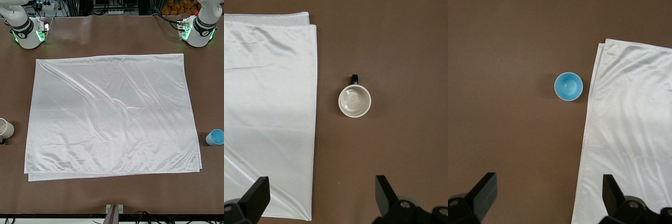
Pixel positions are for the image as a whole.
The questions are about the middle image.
Pixel [420, 155] and the cloth @ [249, 116]: distance, in cm?
Answer: 60.2 centimeters.
Let me know the depth of the mug @ [355, 101]. [cm]
Answer: 58.8 centimeters.
distance from pixel [254, 8] to pixel [399, 101], in cm?
Answer: 55.7 centimeters.
From the camera, how far is the cloth @ [249, 116], in cm?
Answer: 61.1 centimeters.
Find out if pixel [399, 101] is farther than 50 centimeters from the camera
Answer: Yes.
distance pixel [345, 26] and the mug @ [355, 101]
[cm]
Answer: 24.0 centimeters.
How far into the scene is pixel [254, 8], counting from the camera, in cm?
Answer: 57.0 centimeters.
